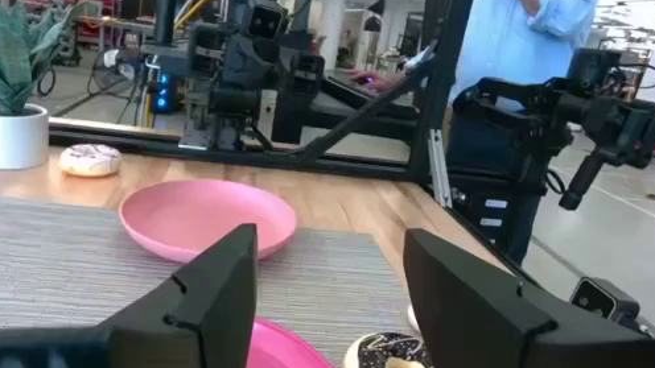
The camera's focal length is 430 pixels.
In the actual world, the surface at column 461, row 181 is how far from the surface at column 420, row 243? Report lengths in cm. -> 77.6
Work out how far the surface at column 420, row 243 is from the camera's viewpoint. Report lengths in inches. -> 3.9
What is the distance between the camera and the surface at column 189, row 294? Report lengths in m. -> 0.067
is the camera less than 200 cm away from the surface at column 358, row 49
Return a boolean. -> False
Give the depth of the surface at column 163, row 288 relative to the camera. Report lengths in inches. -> 2.7
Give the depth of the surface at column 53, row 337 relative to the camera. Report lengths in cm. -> 3.4
